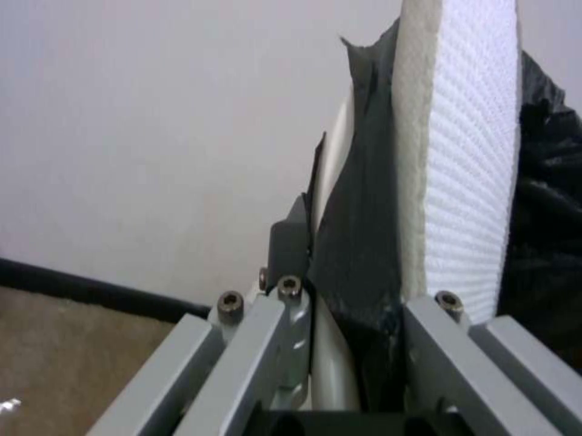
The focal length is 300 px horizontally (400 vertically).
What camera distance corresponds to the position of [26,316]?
22.00 inches

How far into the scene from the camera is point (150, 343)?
609mm

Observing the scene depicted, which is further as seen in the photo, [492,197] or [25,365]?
[25,365]

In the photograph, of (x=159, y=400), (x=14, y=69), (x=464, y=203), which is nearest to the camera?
(x=159, y=400)

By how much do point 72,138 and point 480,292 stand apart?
1.730ft

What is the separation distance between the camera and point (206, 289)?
0.618 meters

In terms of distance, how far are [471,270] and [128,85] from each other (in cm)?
43.8

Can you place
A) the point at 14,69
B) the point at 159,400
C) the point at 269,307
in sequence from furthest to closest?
the point at 14,69
the point at 269,307
the point at 159,400

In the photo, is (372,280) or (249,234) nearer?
(372,280)

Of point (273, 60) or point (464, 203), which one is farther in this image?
point (273, 60)

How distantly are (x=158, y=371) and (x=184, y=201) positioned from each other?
46.4 cm

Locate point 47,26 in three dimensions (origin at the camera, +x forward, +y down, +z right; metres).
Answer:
(0.372, -0.178, -0.303)

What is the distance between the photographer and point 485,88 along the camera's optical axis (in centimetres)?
12.1

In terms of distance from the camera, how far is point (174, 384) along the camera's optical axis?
6.8 centimetres

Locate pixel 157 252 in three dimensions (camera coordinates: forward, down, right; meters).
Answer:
(0.562, 0.051, -0.251)

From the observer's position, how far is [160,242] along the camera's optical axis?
0.550 meters

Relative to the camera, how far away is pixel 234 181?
49.1 cm

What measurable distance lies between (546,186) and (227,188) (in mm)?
410

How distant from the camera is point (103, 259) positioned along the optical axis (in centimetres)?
56.6

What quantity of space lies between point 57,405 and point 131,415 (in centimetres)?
60.5

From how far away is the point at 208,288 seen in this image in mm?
616

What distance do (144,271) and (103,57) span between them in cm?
31.0

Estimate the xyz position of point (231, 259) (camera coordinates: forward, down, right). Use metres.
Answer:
(0.578, 0.062, -0.113)
